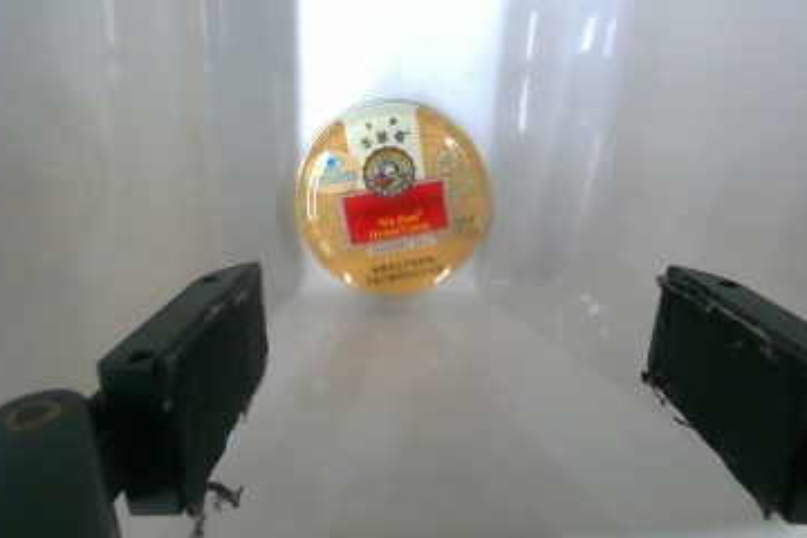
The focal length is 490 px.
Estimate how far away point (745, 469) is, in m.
0.075
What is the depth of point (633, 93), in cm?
19.6
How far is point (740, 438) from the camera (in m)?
0.075
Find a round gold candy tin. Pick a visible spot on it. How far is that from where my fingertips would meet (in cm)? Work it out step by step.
Where the fingertips would meet: pixel (448, 297), depth ≈ 11.2 cm
Round gold candy tin: pixel (391, 193), depth ≈ 19.8 cm
Forward = object depth - fingertip depth = 19.8 - 11.2 = 8.6 cm
Right of the fingertips ≈ -1.6 cm
Down from the fingertips ≈ -3.7 cm
Straight-line distance = √(forward² + right² + down²) = √(8.6² + (-1.6)² + (-3.7)²) = 9.5 cm
